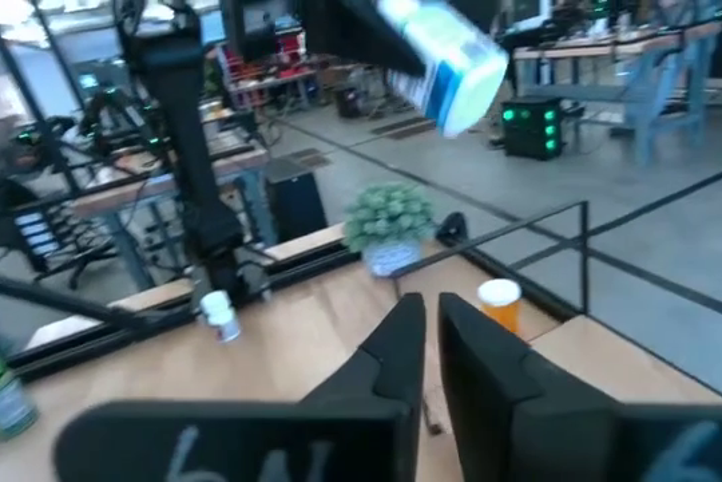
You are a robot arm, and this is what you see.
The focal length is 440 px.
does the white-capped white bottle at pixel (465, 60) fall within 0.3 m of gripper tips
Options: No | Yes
Yes
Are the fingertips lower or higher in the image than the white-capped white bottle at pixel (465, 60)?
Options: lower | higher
lower
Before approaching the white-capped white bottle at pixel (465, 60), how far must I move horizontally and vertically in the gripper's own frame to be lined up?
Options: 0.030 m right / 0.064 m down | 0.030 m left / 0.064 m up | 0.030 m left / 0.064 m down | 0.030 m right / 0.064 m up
0.030 m right / 0.064 m up
